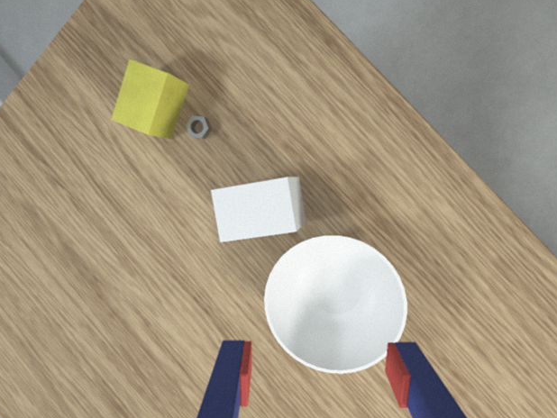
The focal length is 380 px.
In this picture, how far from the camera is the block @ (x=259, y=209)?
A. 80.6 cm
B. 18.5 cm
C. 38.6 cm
C
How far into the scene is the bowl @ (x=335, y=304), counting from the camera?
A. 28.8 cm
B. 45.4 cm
B
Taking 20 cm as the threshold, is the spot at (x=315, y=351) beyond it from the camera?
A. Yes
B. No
A
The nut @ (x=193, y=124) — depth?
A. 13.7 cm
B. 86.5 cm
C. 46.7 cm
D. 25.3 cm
C
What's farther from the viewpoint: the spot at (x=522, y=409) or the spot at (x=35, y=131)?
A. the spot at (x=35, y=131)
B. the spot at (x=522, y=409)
A
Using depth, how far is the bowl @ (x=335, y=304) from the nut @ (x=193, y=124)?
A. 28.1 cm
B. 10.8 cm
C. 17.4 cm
A
